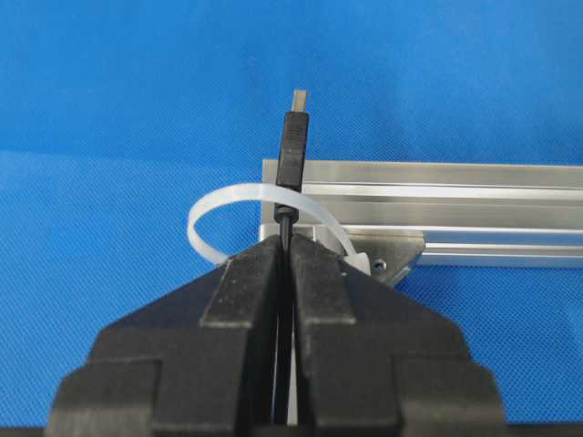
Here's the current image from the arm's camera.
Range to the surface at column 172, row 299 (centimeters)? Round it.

Its depth is about 9 centimeters.

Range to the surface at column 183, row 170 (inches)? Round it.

9 inches, roughly.

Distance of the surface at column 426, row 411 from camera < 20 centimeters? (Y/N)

Y.

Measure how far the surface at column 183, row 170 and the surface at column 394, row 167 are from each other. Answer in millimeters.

Somewhere around 84 millimeters.

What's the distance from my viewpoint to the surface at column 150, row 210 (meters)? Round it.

It's 0.23 meters away.

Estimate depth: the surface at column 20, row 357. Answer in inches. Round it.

8 inches from the camera.

